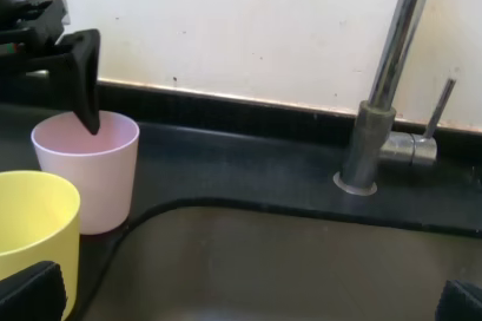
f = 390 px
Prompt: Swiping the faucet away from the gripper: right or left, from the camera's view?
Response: right

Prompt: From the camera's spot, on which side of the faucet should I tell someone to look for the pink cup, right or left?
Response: left

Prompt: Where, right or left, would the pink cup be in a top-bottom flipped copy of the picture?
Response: left

